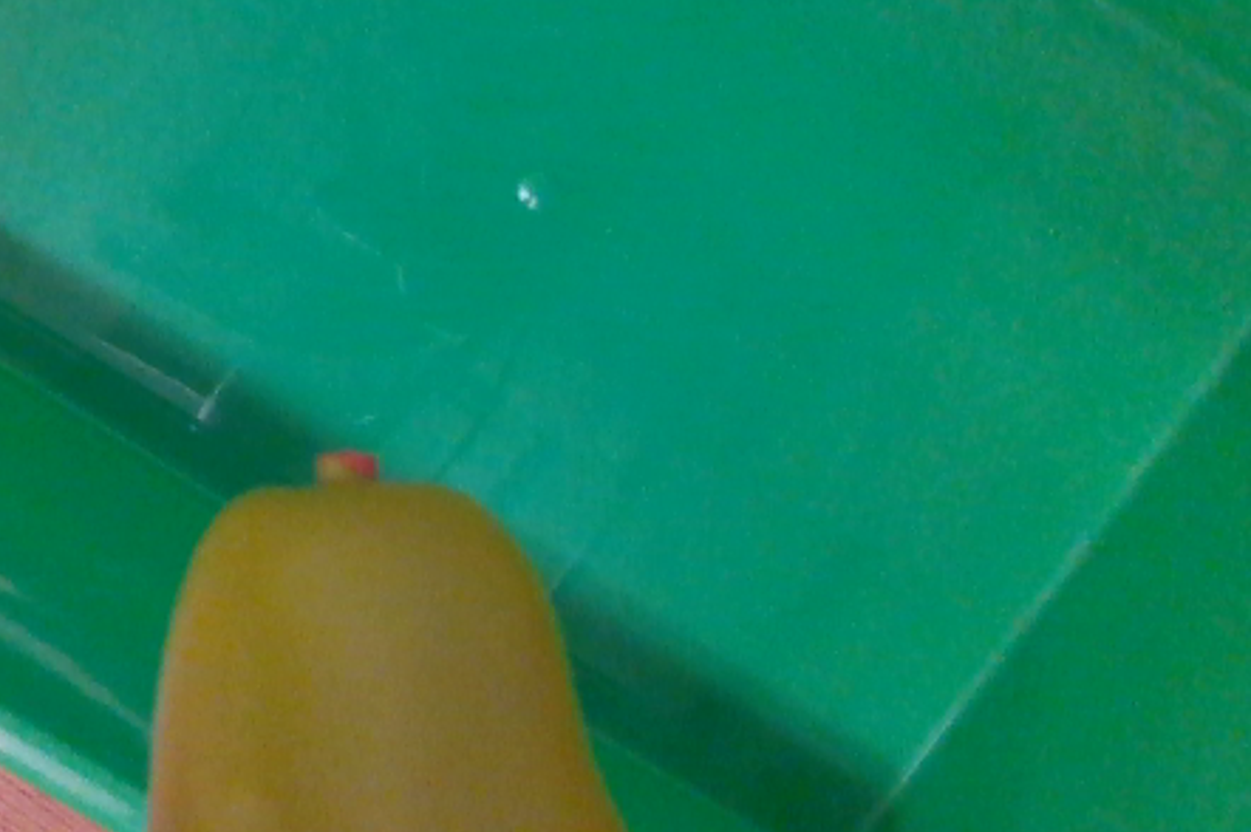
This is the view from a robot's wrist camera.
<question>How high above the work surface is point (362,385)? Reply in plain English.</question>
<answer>It's 0.0 inches up.</answer>
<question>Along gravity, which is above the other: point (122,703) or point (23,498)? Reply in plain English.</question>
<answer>Point (122,703) is higher.</answer>
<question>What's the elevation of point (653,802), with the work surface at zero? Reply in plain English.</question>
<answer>Its height is 0.6 inches.</answer>
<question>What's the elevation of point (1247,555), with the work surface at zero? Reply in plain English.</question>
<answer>Its height is 2.2 inches.</answer>
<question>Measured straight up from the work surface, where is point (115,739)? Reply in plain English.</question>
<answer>It's 4.5 inches up.</answer>
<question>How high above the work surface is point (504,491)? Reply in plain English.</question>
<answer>It's 0.0 inches up.</answer>
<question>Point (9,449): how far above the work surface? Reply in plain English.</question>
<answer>It's 1.3 inches up.</answer>
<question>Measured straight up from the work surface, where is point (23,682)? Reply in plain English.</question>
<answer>Its height is 4.4 inches.</answer>
